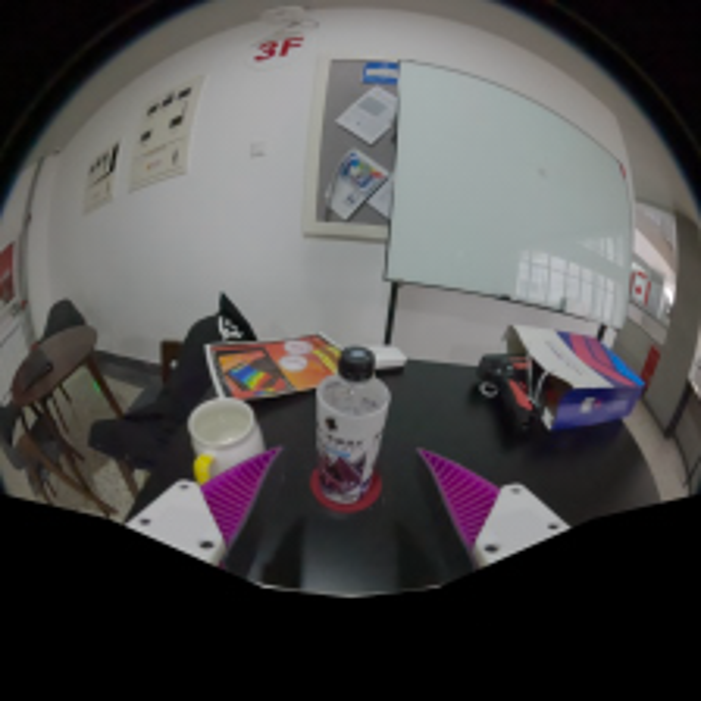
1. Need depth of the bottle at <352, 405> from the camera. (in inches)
around 9.1 in
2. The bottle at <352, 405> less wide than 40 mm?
no
